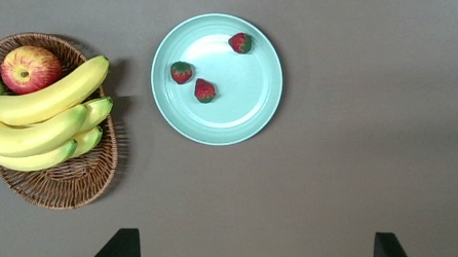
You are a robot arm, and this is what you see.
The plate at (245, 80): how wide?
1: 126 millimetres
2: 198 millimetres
2
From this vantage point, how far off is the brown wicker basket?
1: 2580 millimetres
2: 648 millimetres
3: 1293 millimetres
2
